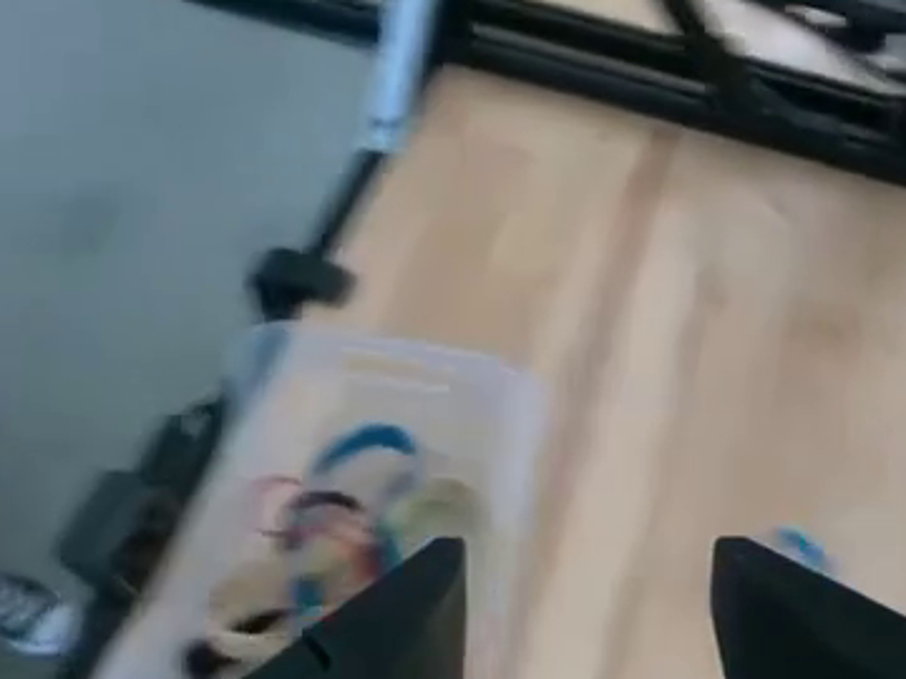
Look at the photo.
### In this image, is the bin @ column 358, row 514 less than 0.2 m from the tips of the fingers? Reply YES or NO.
NO

